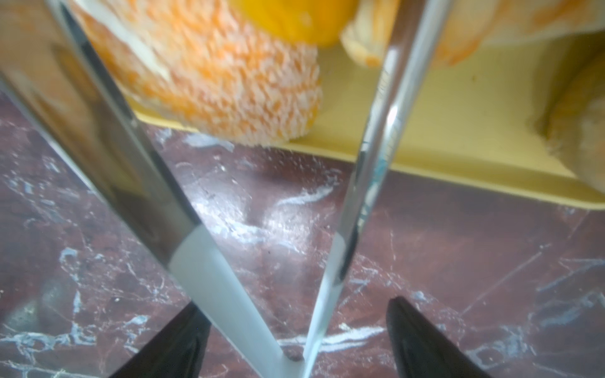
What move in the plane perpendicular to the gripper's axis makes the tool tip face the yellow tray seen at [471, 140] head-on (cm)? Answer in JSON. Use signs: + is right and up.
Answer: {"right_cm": 8.5, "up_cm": 6.0}
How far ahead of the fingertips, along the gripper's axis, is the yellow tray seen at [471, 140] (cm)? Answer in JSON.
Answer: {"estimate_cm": 4.1}
